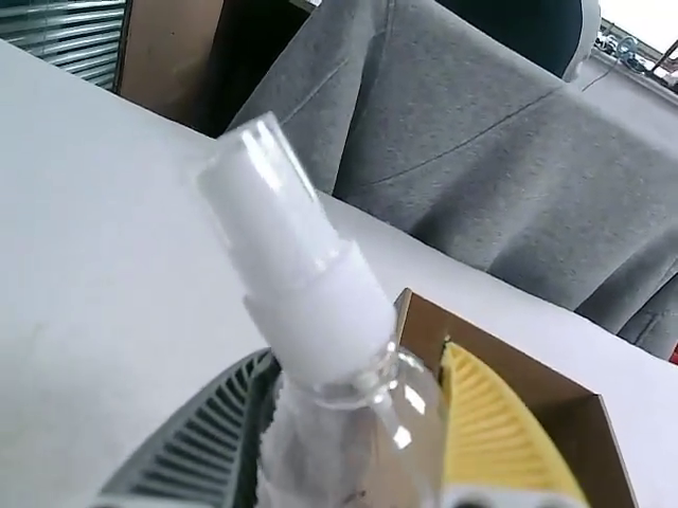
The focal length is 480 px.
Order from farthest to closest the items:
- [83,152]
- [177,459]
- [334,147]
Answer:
[334,147] → [83,152] → [177,459]

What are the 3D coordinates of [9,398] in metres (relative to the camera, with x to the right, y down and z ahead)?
(-0.145, 0.062, 0.209)

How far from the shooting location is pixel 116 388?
229mm

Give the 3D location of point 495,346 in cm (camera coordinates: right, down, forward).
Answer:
(11.2, 6.5, 34.9)

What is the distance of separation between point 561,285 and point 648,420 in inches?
7.64

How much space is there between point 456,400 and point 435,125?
0.398 m

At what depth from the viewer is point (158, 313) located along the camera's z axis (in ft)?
0.887

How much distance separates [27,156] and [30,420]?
218 millimetres

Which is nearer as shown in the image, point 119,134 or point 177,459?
point 177,459

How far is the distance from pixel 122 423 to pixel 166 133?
28.8cm

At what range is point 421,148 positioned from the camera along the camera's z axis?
499 mm

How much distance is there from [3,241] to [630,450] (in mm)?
451

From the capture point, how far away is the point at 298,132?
1.658ft

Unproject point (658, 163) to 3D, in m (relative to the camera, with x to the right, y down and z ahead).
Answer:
(0.311, -0.092, 0.470)

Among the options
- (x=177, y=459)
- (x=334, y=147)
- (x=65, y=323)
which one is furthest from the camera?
(x=334, y=147)

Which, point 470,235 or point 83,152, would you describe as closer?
point 83,152

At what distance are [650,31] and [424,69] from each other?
217.1cm

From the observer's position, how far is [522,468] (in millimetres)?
106

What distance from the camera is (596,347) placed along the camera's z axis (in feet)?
1.536

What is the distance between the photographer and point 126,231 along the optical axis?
0.315 meters

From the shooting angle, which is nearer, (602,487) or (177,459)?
(177,459)

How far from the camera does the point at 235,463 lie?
111 millimetres

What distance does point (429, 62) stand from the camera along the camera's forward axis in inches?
17.88
